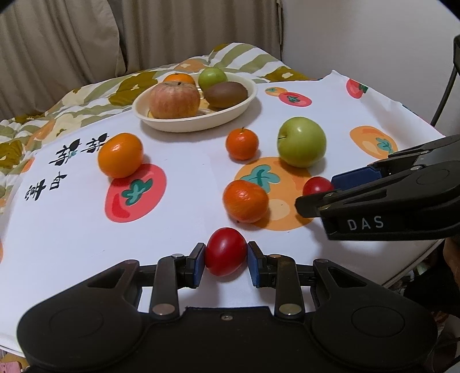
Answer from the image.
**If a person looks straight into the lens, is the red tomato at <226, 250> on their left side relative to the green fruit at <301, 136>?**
No

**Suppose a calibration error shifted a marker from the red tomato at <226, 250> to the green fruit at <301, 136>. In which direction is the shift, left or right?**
Right

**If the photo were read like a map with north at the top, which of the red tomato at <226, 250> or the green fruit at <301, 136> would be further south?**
The red tomato

